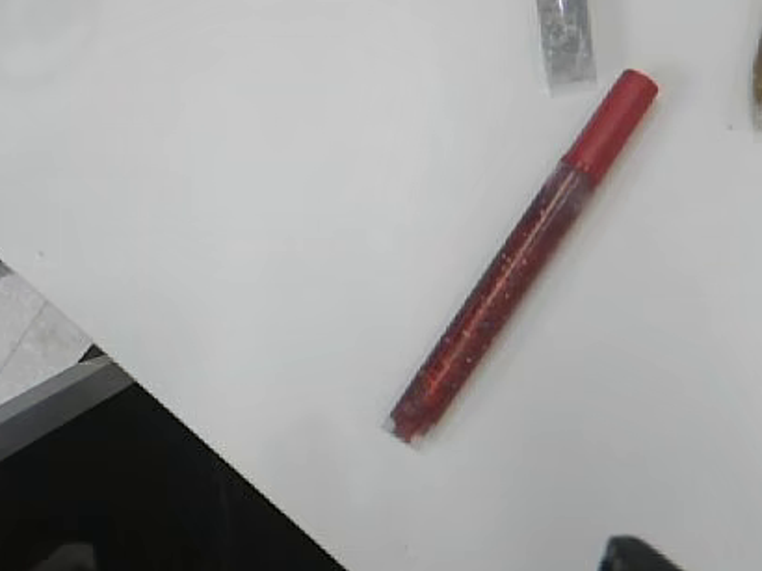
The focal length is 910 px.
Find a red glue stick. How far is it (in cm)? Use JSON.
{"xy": [523, 255], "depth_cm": 27.8}
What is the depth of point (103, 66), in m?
0.329
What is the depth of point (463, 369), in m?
0.285
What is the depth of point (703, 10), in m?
0.276
